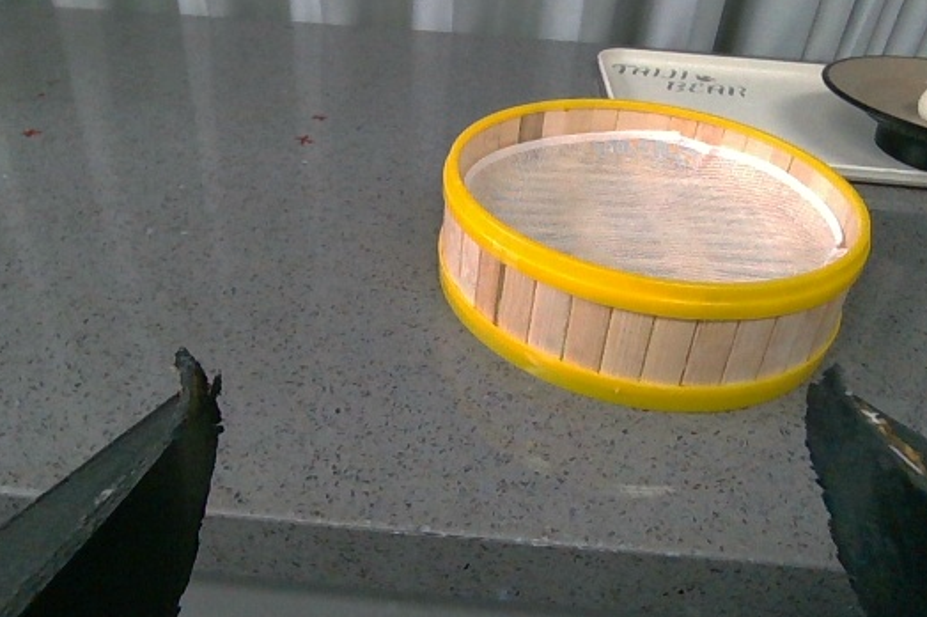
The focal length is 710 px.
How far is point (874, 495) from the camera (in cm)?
8.5
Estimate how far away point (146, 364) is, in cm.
32.5
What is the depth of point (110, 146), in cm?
52.7
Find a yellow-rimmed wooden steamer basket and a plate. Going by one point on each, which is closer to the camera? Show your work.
Yellow-rimmed wooden steamer basket: at (701, 335), depth ≈ 29.3 cm
Plate: at (874, 89), depth ≈ 60.2 cm
Compare the depths: 29.3 < 60.2
Answer: yellow-rimmed wooden steamer basket
